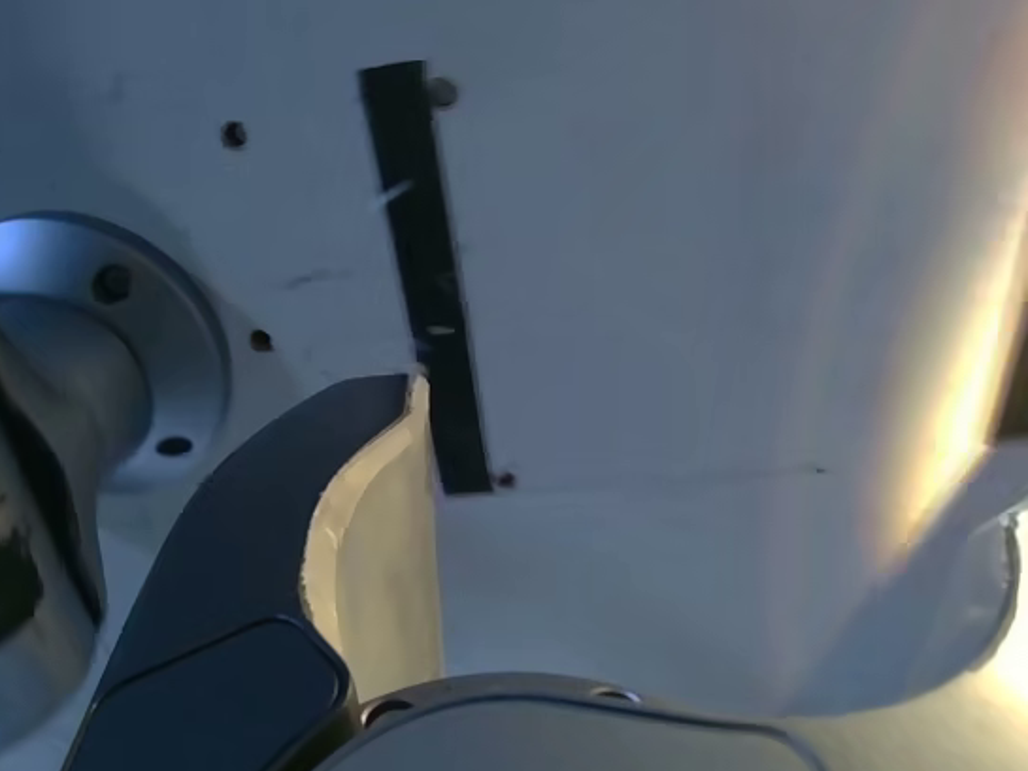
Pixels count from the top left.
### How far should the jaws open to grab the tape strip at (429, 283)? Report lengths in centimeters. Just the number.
1.8

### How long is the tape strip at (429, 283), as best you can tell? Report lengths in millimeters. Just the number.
150

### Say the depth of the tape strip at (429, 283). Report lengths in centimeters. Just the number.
24.3

